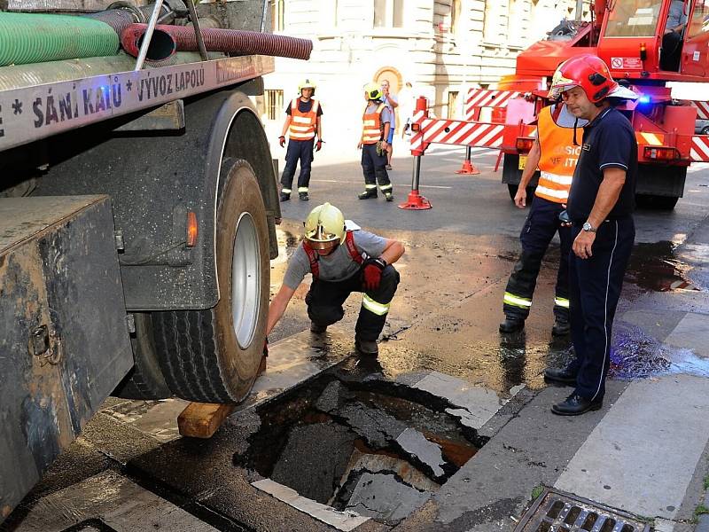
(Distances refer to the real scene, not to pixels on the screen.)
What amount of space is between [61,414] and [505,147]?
7.93 metres

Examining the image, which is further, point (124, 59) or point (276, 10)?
point (276, 10)

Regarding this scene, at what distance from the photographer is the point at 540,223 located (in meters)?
4.84

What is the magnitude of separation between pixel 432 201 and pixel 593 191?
22.1 feet

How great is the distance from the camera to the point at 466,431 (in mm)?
3635

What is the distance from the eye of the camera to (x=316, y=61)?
23000 mm

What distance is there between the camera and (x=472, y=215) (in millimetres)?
9188

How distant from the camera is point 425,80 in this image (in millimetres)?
22703

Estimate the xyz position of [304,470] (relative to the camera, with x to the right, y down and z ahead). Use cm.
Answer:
(-25, 103, 361)

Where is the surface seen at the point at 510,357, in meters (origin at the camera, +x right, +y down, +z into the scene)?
(0.97, 0.57, 4.49)

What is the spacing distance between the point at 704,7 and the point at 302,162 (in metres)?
5.78

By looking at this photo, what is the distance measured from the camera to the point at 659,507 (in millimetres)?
2803

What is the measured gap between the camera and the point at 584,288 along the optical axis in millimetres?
3596

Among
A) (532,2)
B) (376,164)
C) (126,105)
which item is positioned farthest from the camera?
(532,2)

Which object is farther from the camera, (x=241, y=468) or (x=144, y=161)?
(x=241, y=468)

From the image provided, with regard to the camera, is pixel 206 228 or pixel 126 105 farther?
pixel 206 228

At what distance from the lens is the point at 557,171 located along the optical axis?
482 cm

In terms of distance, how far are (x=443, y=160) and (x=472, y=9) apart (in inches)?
464

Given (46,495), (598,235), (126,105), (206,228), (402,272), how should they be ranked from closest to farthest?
(126,105)
(206,228)
(46,495)
(598,235)
(402,272)

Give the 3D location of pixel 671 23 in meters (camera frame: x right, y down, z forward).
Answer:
(4.22, -3.23, 9.56)

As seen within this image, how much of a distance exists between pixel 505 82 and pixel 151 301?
9.54 meters

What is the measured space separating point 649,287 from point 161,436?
441 centimetres

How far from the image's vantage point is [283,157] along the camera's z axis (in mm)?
15523
